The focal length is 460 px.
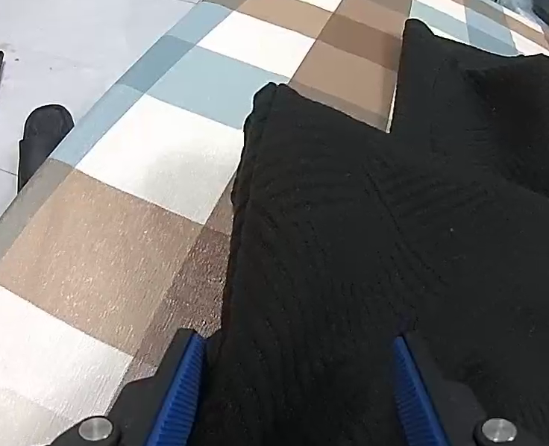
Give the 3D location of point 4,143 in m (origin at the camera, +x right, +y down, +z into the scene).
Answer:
(-0.596, -0.174, 0.878)

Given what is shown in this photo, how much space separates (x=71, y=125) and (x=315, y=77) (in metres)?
0.761

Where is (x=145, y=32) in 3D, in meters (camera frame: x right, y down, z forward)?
(-0.392, -0.569, 1.261)

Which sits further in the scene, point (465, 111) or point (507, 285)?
point (465, 111)

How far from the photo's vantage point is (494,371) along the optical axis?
0.551 feet

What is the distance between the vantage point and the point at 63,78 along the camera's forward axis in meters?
1.056

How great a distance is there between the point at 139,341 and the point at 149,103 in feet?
0.481

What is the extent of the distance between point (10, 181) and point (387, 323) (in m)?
0.878

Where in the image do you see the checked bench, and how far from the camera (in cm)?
(71,291), 17.6 cm

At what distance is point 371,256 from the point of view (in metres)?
0.183

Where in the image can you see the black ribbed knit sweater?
(497,276)

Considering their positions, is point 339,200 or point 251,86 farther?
point 251,86

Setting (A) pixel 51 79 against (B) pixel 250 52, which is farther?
(A) pixel 51 79

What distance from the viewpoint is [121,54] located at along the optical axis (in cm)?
116.9

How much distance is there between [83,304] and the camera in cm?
17.4

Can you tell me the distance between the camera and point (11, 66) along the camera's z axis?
1.049 metres

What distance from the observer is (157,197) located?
217mm

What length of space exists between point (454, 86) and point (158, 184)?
0.218m

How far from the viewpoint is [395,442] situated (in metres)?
0.136
